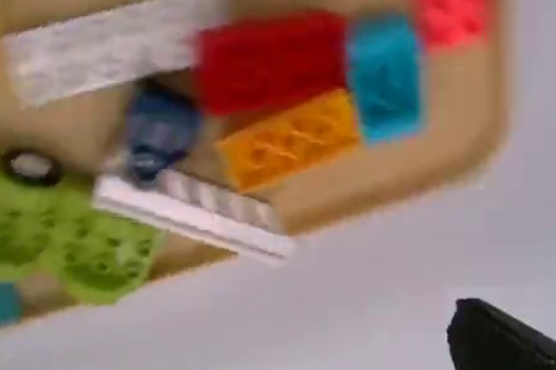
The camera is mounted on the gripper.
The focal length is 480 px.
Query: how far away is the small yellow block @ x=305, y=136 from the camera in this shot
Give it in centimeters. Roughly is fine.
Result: 23 centimeters
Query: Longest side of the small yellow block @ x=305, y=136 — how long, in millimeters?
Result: 66 millimeters
